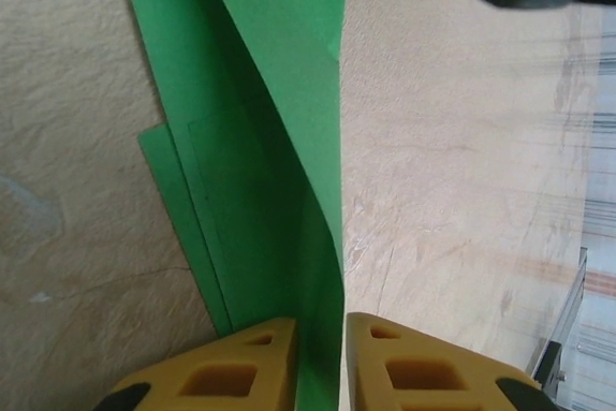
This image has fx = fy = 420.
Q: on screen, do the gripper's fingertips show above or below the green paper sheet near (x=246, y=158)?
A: In the picture, the gripper's fingertips are below the green paper sheet near (x=246, y=158).
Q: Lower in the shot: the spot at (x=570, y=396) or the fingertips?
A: The spot at (x=570, y=396) is lower in the shot.
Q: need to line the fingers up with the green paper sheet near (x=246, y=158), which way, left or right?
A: That's left.
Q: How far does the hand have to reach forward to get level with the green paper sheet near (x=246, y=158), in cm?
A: 0.7 centimeters.
